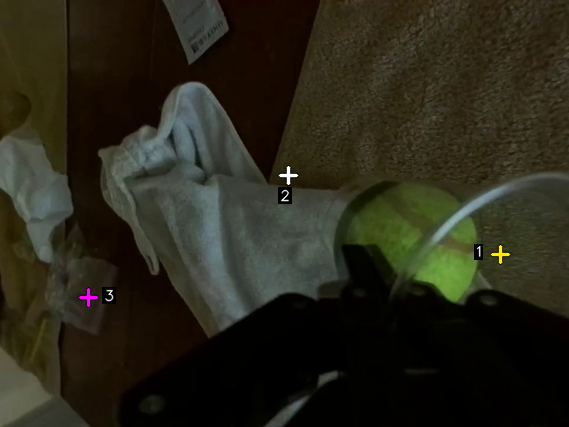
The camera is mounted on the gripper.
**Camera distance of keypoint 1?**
31 centimeters

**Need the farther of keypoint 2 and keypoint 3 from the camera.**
Keypoint 3

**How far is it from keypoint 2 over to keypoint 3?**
43 centimeters

